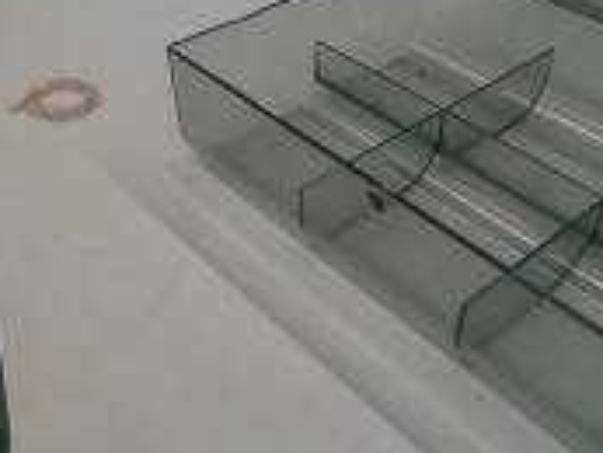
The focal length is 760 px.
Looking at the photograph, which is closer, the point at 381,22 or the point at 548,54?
the point at 548,54

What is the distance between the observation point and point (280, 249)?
234 mm

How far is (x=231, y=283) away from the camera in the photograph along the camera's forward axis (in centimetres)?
22.2

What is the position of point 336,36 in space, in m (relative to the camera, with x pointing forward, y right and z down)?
(0.282, 0.013, -0.069)

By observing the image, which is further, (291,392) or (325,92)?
(325,92)

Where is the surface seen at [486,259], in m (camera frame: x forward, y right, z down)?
(0.168, 0.041, 0.007)

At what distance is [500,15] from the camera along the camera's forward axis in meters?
0.288

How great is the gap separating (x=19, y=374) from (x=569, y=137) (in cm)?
19.9

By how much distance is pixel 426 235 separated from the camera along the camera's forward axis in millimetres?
179

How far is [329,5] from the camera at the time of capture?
0.888 ft

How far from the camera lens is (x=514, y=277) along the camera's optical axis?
0.163 meters

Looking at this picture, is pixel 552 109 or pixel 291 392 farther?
pixel 552 109

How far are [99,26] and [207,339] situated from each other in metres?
0.189

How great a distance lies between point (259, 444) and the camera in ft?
0.597

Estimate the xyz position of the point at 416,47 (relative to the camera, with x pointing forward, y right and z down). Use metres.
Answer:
(0.316, 0.047, -0.074)

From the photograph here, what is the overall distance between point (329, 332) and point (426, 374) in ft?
0.094

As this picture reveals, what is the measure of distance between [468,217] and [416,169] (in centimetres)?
2.5

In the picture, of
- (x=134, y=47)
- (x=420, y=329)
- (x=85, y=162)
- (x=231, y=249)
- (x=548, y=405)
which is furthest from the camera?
(x=134, y=47)

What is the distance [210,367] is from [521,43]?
0.173 m

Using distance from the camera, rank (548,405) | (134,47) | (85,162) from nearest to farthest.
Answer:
1. (548,405)
2. (85,162)
3. (134,47)

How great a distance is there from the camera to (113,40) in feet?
1.079

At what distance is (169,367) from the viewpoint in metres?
0.199

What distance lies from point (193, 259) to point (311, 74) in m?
0.092
